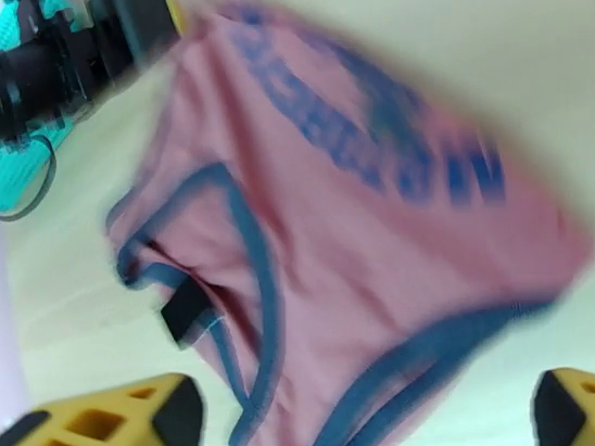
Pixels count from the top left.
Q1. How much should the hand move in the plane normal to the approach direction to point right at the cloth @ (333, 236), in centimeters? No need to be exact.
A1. left: 2 cm, down: 6 cm

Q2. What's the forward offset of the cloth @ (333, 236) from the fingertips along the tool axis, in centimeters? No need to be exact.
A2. 15 cm

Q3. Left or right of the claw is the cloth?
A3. left

